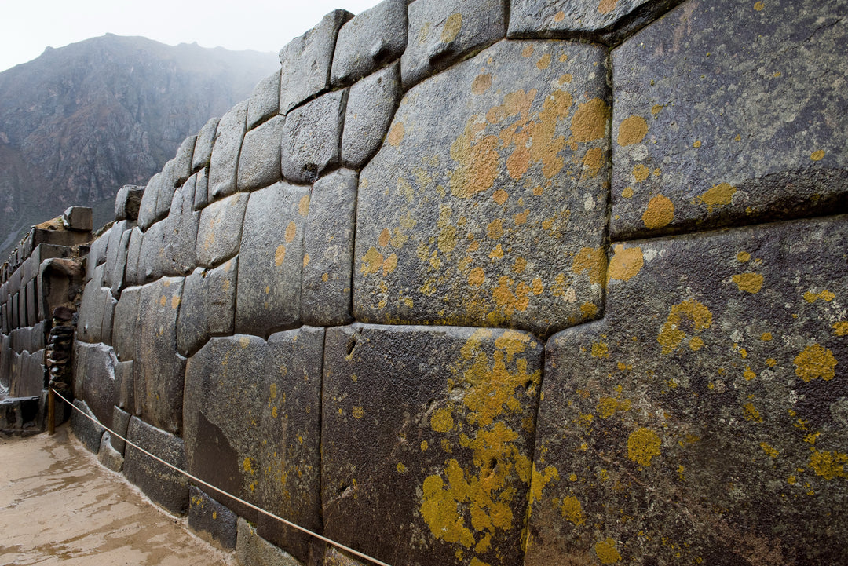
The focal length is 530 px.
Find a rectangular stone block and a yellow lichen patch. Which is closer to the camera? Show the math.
Rectangular stone block: at (491, 195), depth ~ 209.8 cm
Yellow lichen patch: at (678, 319), depth ~ 159.9 cm
Comparison: 159.9 < 209.8
Closer: yellow lichen patch
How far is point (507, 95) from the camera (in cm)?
211.0
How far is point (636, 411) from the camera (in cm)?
165.8
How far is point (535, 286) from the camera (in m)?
1.92
